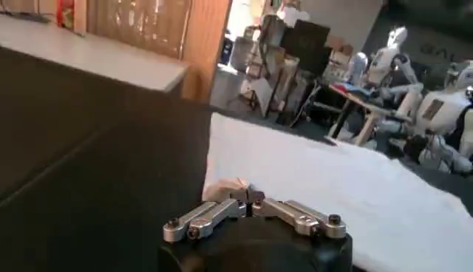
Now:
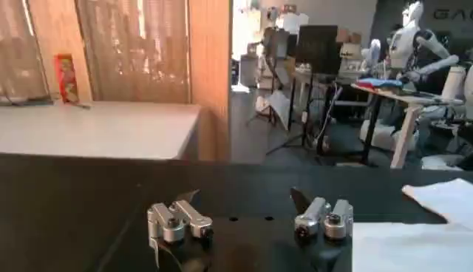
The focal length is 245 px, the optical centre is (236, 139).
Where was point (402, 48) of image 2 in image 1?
[381, 65]
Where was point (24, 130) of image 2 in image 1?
[20, 37]
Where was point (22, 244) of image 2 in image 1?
[35, 106]
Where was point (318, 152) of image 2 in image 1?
hidden
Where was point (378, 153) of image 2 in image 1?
hidden
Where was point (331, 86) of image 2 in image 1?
[312, 82]
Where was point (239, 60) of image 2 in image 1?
[234, 41]
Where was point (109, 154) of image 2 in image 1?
[103, 74]
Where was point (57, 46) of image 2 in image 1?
out of view
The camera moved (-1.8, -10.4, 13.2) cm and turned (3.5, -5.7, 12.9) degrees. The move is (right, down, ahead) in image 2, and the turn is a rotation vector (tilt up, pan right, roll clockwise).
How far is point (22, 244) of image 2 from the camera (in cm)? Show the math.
Same point in image 1: (35, 106)
Lens distortion: small
With the camera's turn undone = (35, 106) rotated by (-3.5, 5.7, -12.9) degrees = (72, 163)
Disparity in y = 163 − 244 = -81 px
Pixels from centre = 163 − 139 = 24 px
Depth = (focal length × move down − pixels from centre × move ahead) / disparity = (245 × (-10.4) − 24 × 13.2) / (-81) = (-2548 − 316.8) / (-81) = -2864.8 / (-81) = 35.4 cm
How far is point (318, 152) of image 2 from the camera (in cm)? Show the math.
Same point in image 1: hidden, so can't triangulate
Depth ≈ 246.1 cm
